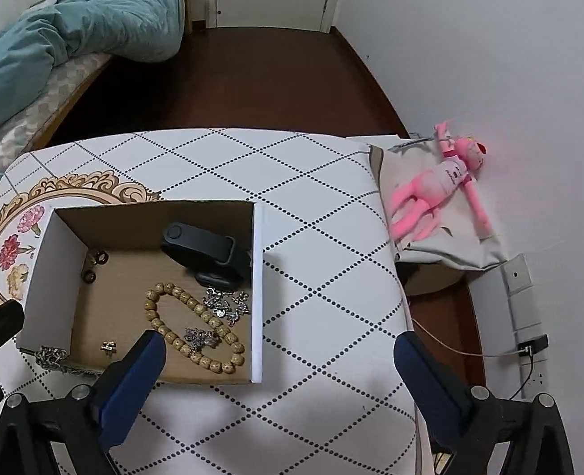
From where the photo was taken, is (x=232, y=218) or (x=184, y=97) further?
(x=184, y=97)

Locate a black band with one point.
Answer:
(205, 248)

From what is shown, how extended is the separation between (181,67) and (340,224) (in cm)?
144.1

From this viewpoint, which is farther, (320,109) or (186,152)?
(320,109)

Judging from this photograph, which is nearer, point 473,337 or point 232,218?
point 232,218

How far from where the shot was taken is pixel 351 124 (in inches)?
42.92

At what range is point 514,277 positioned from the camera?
51.0 cm

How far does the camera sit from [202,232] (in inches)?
7.56

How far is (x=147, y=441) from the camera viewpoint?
5.99 inches

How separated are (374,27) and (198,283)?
1.537 m

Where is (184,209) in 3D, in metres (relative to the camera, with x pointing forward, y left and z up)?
(0.188, 0.077, 0.021)

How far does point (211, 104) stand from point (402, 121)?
80.3 cm

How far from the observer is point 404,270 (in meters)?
0.577

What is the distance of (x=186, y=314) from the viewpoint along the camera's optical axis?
21.0 cm

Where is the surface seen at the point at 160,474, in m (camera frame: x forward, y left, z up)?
(0.139, 0.103, -0.187)

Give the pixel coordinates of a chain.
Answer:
[52,360]

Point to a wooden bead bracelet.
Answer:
(173,322)

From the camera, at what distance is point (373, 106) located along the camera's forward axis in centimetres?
120.2

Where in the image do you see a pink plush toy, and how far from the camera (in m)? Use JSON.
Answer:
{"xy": [433, 196], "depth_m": 0.641}

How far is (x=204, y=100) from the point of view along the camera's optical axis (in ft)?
3.450

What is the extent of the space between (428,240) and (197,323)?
487 millimetres
